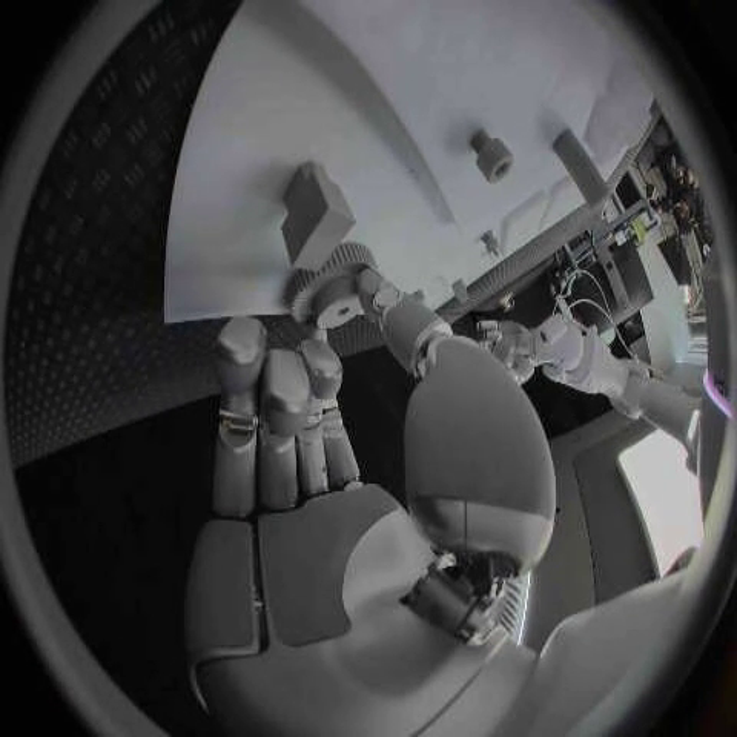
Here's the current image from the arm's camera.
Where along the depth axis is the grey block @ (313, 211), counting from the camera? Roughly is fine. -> That's 6 cm.
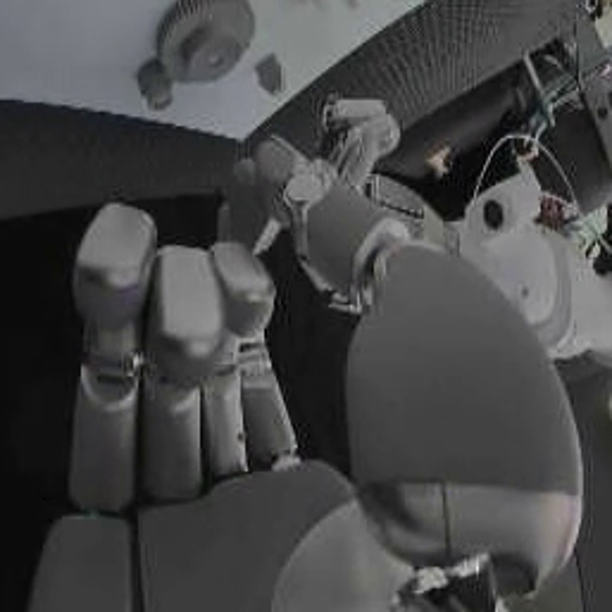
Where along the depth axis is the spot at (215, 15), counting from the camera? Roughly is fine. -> That's 14 cm.
